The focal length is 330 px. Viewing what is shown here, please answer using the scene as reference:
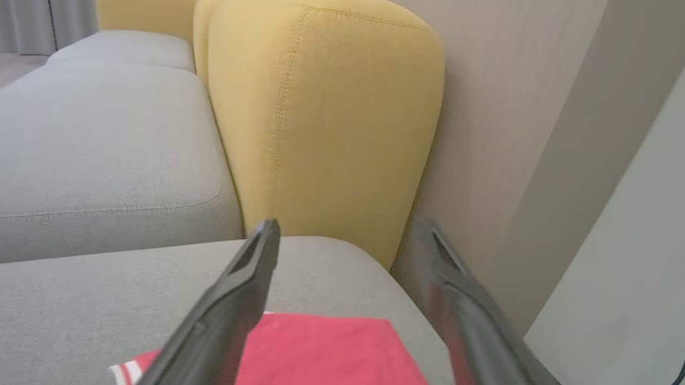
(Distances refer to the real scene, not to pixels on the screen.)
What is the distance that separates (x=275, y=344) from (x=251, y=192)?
15.04 inches

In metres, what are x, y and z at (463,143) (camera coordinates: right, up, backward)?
(0.203, 0.082, -0.560)

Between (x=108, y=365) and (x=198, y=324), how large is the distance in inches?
9.91

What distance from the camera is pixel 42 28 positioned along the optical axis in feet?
9.124

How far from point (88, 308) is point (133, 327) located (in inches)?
1.96

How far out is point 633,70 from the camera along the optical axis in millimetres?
423

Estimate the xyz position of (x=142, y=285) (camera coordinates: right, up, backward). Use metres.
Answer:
(-0.198, -0.092, -0.324)

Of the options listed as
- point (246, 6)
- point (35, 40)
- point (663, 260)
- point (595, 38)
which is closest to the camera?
point (595, 38)

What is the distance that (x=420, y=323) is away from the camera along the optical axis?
0.341 m

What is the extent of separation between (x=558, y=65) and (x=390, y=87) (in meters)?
0.219

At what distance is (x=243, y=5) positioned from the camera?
2.575 feet

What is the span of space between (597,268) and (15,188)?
94.8cm

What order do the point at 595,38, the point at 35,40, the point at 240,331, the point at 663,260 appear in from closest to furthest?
the point at 240,331 < the point at 595,38 < the point at 663,260 < the point at 35,40

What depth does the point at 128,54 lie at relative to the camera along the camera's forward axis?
1.458 m

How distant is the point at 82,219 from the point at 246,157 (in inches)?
10.33

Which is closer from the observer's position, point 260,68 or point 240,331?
point 240,331

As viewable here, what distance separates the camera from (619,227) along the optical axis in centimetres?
54.3

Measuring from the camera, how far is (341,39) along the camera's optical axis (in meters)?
0.464

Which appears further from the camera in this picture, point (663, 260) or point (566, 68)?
point (663, 260)

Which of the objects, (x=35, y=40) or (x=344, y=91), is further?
(x=35, y=40)

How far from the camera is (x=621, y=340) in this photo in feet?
1.796

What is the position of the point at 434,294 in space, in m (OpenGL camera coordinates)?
(0.024, -0.026, -0.085)

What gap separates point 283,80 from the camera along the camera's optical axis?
0.473 metres
